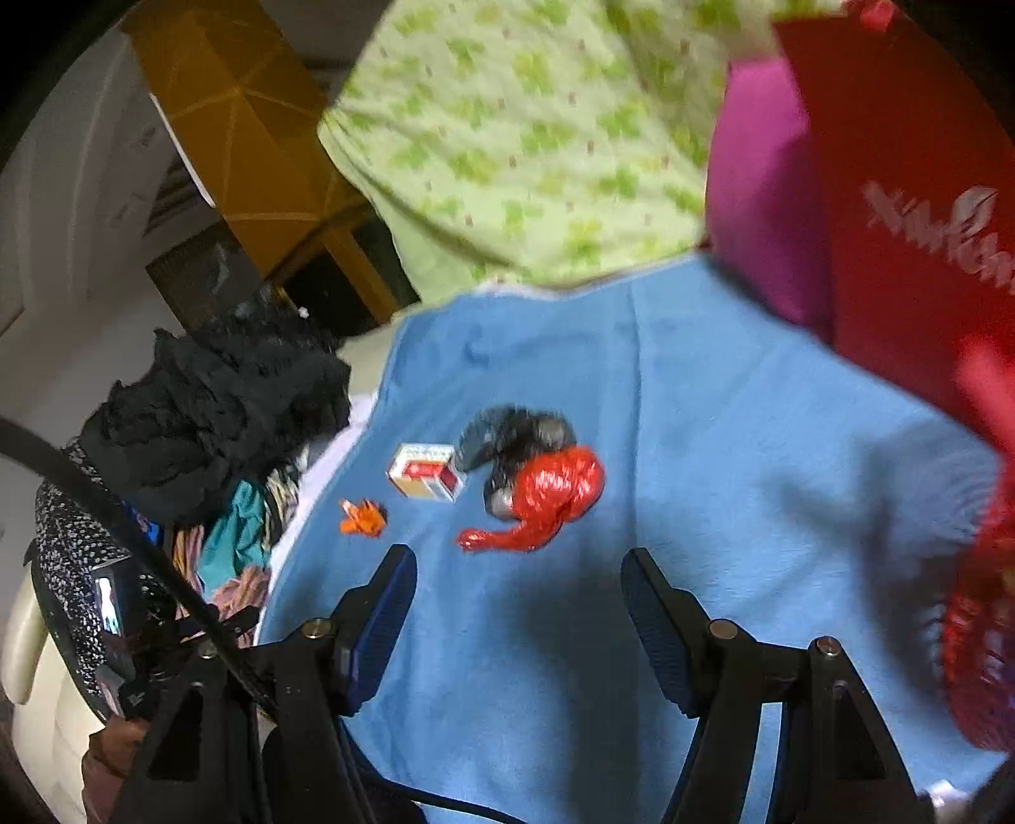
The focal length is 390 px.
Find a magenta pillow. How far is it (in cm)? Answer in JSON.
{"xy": [762, 193], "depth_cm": 28.8}
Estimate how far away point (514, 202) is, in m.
0.808
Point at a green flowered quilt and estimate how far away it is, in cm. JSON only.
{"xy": [530, 141], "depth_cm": 73.5}
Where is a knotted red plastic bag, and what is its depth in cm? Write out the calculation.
Pixel: (558, 487)
Edges: (494, 548), (592, 451)
Apparent span = sqrt((592 - 494)^2 + (548 - 451)^2) = 138 px
Real span ≈ 11.3 cm
Distance = focal length * real span / apparent span = 390 * 11.3 / 138 = 31.9 cm
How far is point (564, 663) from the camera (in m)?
0.232
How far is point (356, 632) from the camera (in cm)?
7.6
